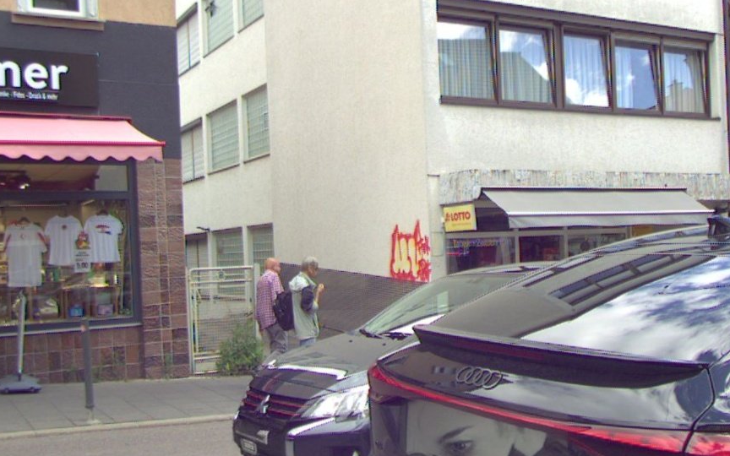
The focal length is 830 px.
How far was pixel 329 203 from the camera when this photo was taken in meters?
17.4

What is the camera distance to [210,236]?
25.6 m

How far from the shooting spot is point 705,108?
59.6 ft

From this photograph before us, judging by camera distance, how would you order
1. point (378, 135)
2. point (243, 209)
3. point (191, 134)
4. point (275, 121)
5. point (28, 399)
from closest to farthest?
point (28, 399) < point (378, 135) < point (275, 121) < point (243, 209) < point (191, 134)

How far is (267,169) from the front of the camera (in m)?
20.5

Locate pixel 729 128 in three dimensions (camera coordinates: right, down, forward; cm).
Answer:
(812, -213, 1854)

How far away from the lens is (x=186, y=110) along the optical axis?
88.1 feet

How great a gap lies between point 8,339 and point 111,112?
320cm

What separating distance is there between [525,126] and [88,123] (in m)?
8.05

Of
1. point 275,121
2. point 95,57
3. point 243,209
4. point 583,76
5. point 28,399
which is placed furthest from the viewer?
point 243,209

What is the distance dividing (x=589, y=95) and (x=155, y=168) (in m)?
9.25

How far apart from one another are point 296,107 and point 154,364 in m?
8.43

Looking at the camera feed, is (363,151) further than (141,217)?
Yes

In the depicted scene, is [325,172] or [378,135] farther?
[325,172]

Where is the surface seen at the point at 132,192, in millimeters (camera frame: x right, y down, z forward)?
(-3265, -477, 11716)

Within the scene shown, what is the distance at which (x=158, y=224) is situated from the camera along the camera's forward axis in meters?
11.9

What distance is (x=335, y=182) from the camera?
1715 centimetres

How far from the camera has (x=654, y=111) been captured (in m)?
17.3

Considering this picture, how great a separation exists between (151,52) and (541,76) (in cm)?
782

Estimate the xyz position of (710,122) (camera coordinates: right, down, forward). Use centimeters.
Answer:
(750, -219, 1803)

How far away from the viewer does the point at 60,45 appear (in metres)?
11.4

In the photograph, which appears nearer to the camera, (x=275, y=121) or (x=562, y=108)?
(x=562, y=108)

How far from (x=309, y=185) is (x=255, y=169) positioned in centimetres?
405
